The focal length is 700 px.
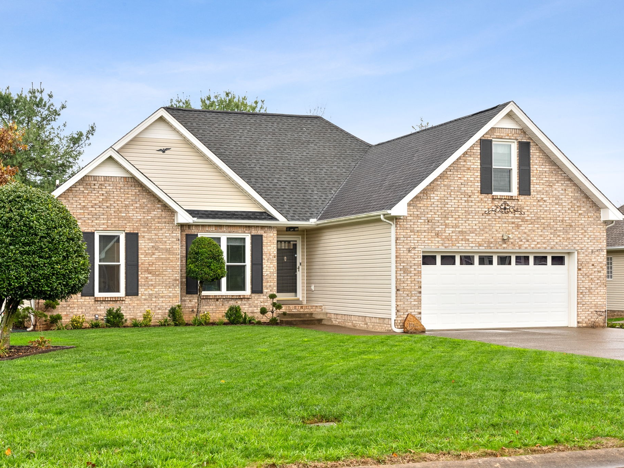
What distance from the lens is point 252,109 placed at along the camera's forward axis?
49.5m

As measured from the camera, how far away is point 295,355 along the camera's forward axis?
40.5ft

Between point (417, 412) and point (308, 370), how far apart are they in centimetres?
307

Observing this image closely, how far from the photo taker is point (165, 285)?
1998cm

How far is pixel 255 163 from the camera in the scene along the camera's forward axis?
23.7 m

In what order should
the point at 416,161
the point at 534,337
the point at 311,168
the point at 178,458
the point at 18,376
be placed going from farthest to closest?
the point at 311,168 > the point at 416,161 > the point at 534,337 > the point at 18,376 > the point at 178,458

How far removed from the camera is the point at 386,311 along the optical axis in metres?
18.6

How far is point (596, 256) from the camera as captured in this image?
68.0 ft

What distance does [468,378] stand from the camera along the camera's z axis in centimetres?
987

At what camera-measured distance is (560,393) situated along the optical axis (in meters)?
8.81

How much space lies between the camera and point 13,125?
23092 millimetres

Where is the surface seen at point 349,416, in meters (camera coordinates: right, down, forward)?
(0.40, 1.96, 7.52)

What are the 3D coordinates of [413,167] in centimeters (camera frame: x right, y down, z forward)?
(289, -189, 2011)

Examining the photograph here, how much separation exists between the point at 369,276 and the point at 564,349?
6.55 m

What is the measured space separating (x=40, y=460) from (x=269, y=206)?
15912 mm

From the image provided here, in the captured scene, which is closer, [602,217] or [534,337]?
[534,337]

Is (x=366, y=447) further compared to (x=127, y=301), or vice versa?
(x=127, y=301)

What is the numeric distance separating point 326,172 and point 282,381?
1545cm

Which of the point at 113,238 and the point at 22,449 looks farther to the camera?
the point at 113,238

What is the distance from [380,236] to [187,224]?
5732 mm

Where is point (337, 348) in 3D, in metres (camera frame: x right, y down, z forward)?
(0.49, 2.19, 13.48)

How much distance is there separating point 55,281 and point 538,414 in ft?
28.0

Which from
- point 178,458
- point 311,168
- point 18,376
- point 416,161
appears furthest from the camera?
point 311,168
